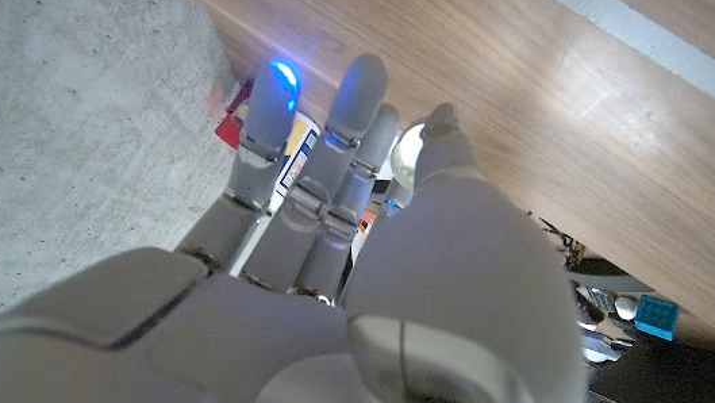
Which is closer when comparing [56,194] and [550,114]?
[550,114]

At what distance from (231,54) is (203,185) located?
14.09 inches

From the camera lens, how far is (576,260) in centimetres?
56.3

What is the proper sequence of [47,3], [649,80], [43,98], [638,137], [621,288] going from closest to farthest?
[649,80] < [638,137] < [47,3] < [43,98] < [621,288]

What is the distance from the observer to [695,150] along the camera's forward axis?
0.242 m

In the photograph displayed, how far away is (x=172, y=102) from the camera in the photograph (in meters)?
0.599

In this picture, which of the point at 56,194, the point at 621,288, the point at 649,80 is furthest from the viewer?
the point at 621,288

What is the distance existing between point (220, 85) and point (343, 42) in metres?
0.476

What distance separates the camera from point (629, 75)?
0.224 meters

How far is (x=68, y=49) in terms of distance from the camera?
1.282 ft

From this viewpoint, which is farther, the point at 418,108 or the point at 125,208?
the point at 125,208

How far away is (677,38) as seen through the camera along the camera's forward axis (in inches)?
7.53

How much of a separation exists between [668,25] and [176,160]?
789 mm

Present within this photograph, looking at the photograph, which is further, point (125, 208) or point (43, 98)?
point (125, 208)

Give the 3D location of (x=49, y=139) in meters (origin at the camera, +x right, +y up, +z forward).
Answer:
(-0.415, 0.075, 0.418)

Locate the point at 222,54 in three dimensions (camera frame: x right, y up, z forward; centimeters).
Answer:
(-29.0, 28.9, 67.1)

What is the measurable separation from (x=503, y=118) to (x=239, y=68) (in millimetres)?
596

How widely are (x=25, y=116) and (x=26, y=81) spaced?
0.041m

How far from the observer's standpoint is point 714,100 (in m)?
0.207

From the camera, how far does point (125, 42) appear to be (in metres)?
0.456

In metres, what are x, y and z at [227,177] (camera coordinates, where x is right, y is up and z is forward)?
(-0.414, 0.067, 0.974)

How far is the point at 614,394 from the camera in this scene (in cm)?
67.6

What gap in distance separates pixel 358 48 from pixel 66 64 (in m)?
0.371
